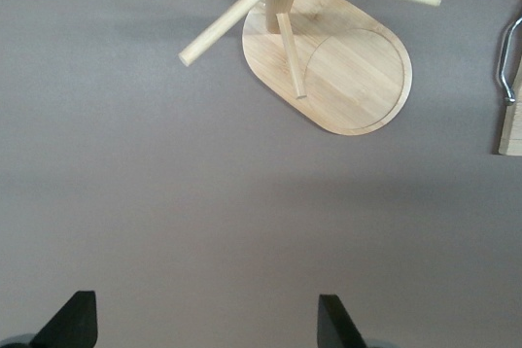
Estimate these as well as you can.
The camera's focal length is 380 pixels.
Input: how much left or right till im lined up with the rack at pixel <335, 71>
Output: 13.7 cm to the right
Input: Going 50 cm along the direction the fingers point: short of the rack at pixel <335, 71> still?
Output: No
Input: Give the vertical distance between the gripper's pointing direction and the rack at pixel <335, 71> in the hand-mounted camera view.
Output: 15.9 cm up
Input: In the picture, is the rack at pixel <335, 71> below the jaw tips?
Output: No
